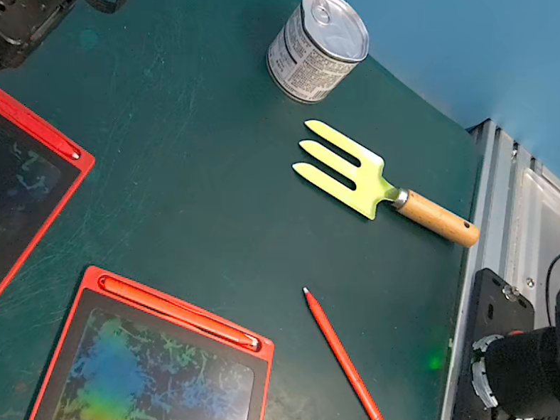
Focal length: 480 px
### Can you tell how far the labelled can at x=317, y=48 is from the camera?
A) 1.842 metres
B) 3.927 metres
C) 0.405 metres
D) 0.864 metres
C

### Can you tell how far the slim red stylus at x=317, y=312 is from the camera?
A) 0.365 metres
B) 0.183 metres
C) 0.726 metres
A

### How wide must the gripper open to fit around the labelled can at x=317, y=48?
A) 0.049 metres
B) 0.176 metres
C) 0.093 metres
C

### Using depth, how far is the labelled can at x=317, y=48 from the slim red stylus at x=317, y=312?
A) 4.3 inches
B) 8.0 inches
B

